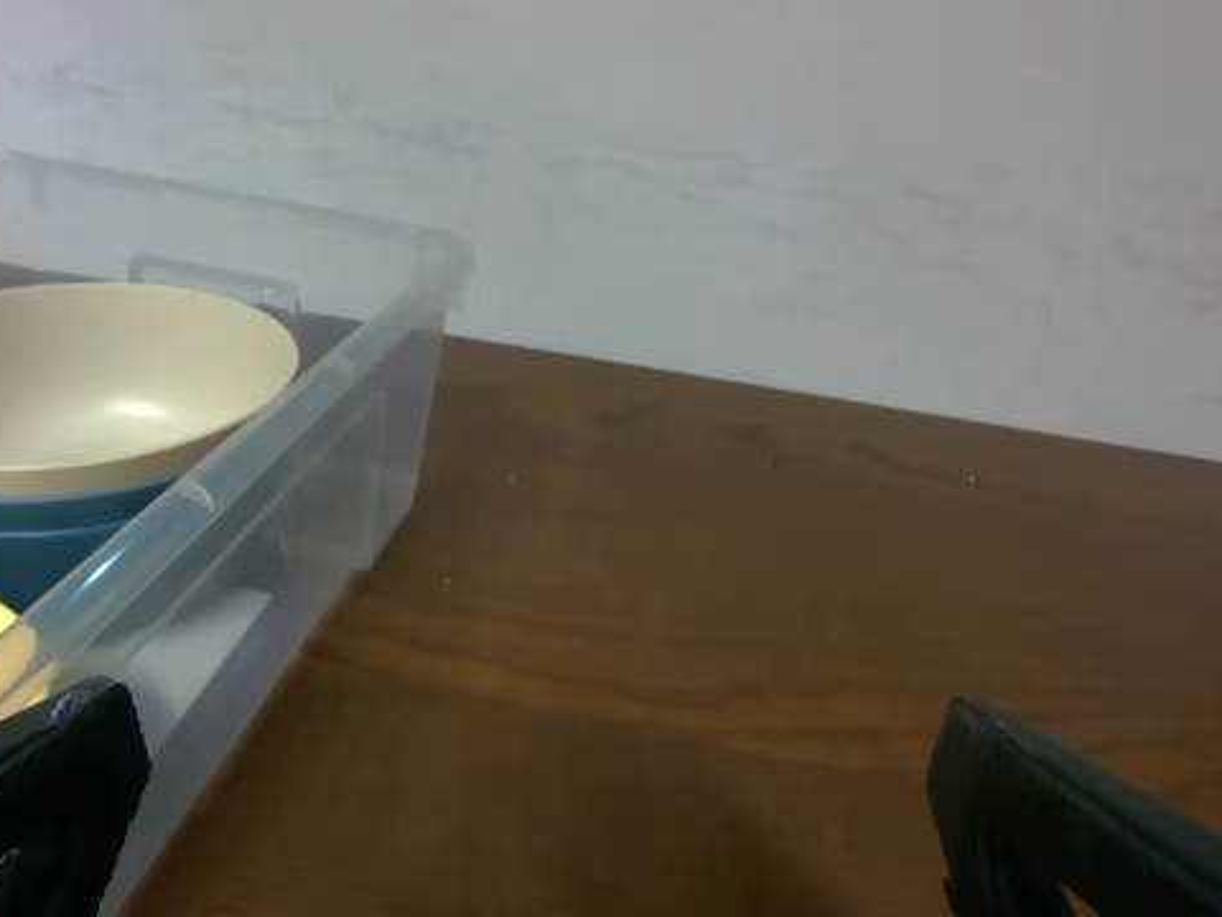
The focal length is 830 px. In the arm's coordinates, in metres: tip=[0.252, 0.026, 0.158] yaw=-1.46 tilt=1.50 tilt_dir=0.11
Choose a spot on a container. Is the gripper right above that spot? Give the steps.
Container: pixel (161, 584)
Where the gripper would land: below the image
Gap right in the image ≈ -0.079 m
Gap up in the image ≈ 0.081 m
Image right, in the arm's axes = (cos(yaw), sin(yaw)) = (cos(-1.46), sin(-1.46)) = (0.111, -0.994)
Image up, in the arm's axes = (-sin(yaw), cos(yaw)) = (0.994, 0.111)
Move = gap right * image right + gap up * image up = -0.079 * (0.111, -0.994) + 0.081 * (0.994, 0.111) = (0.072, 0.088) m
Target = tip + move = (0.252, 0.026) + (0.072, 0.088) = (0.324, 0.114) m
Length of the move = sqrt(0.072^2 + 0.088^2) = 0.114 m
Lined up (within 0.02 m)? 0.114 >= 0.02, so no
